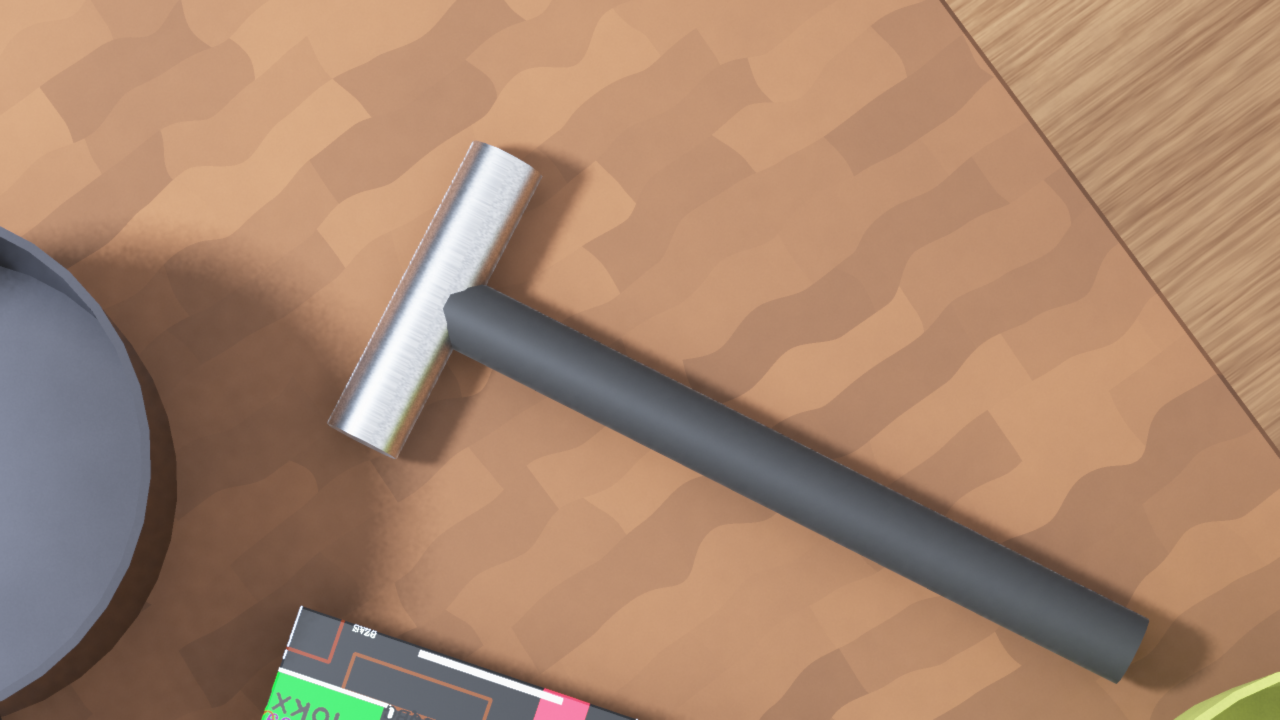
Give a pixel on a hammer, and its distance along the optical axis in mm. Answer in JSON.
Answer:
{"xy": [685, 426], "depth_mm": 1304}

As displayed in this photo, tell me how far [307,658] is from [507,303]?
139 millimetres

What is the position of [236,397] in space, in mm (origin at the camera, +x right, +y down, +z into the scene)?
(-140, 13, 1330)

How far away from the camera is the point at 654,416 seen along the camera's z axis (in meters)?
1.305

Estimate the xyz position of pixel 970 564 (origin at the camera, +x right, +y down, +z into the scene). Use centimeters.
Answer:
(11.2, 6.9, 129.9)

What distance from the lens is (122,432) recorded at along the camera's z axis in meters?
1.325

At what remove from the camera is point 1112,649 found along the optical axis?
1.297 metres

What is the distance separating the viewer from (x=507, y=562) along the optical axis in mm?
1324

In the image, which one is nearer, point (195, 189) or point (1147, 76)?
point (195, 189)

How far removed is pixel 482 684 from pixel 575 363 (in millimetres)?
114

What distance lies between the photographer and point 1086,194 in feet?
4.397

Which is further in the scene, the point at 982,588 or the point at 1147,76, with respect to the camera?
the point at 1147,76

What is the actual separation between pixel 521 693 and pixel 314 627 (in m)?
0.073

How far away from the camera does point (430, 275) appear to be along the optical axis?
4.295 feet

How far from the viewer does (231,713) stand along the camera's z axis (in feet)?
4.325

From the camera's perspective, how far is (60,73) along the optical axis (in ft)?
4.405

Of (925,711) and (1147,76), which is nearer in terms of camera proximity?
(925,711)

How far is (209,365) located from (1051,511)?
296 mm
